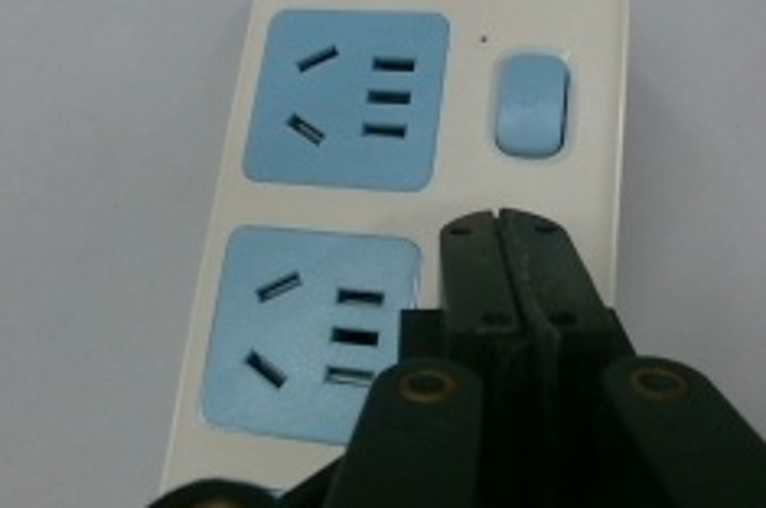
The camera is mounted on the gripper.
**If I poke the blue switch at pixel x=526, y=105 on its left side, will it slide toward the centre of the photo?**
no

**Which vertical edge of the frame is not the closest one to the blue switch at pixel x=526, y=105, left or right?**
left

